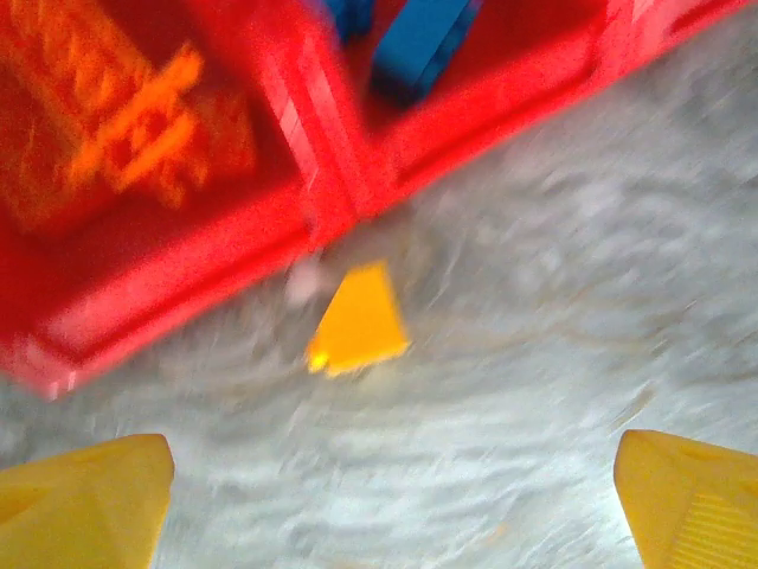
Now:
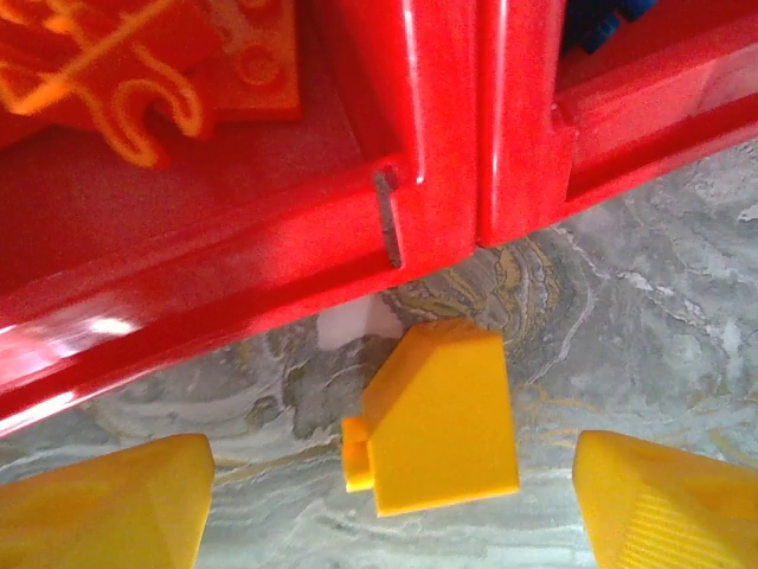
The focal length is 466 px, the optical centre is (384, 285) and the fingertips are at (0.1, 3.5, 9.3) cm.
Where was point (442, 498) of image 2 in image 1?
[364, 357]
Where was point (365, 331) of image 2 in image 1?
[318, 293]
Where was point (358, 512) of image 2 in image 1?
[333, 405]
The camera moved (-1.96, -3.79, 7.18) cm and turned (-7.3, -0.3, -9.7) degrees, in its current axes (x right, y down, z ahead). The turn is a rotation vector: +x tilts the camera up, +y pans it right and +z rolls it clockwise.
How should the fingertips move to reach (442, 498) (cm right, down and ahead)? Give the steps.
In image 1: (364, 357)
Lens distortion: small
Without the rotation = (364, 357) rotated by (7.3, 0.3, 9.7) degrees = (360, 293)
Shift in y = 293 - 498 = -205 px
Pixels from centre = 293 - 285 = 8 px
Depth = (focal length * move down - pixels from centre * move ahead) / shift = (466 * (-3.79) - 8 * 7.18) / (-205) = (-1766.14 - 57.44) / (-205) = -1823.58 / (-205) = 8.9 cm
Right of the camera = (x - centre x) * depth / focal length = (442 - 384) * 8.9 / 466 = 1.1 cm
Down from the camera = (y - centre y) * depth / focal length = (498 - 285) * 8.9 / 466 = 4.1 cm
From the fingertips = (right, down, depth) - fingertips = (1.1, 4.1, 8.9) - (0.1, 3.5, 9.3) = (1.0, 0.6, -0.4) cm
Between the fingers? yes
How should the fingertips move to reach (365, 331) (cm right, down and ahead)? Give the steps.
In image 1: (318, 293)
Lens distortion: small
Without the rotation = (318, 293) rotated by (7.3, 0.3, 9.7) degrees = (325, 223)
Shift in y = 223 - 331 = -108 px
Pixels from centre = 223 - 285 = -62 px
Depth = (focal length * move down - pixels from centre * move ahead) / shift = (466 * (-3.79) - (-62) * 7.18) / (-108) = (-1766.14 - (-445.16)) / (-108) = -1320.98 / (-108) = 12.2 cm
Right of the camera = (x - centre x) * depth / focal length = (365 - 384) * 12.2 / 466 = -0.5 cm
Down from the camera = (y - centre y) * depth / focal length = (331 - 285) * 12.2 / 466 = 1.2 cm
From the fingertips = (right, down, depth) - fingertips = (-0.5, 1.2, 12.2) - (0.1, 3.5, 9.3) = (-0.6, -2.3, 2.9) cm
Between the fingers? no
